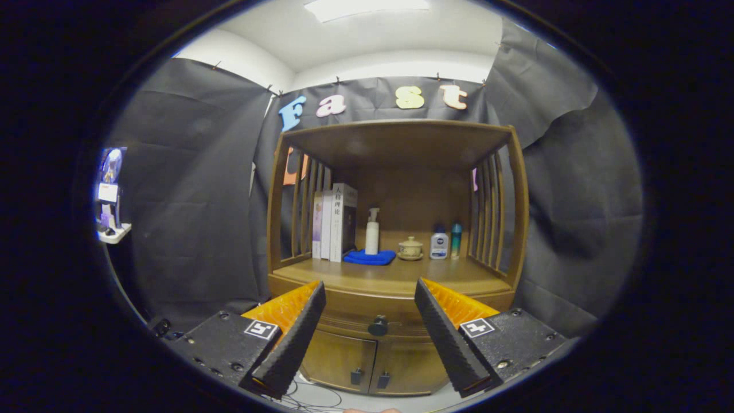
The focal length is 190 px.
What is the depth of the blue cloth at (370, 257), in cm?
56.6
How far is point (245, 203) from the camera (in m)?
1.021
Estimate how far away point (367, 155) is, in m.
0.543
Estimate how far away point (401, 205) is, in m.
0.653
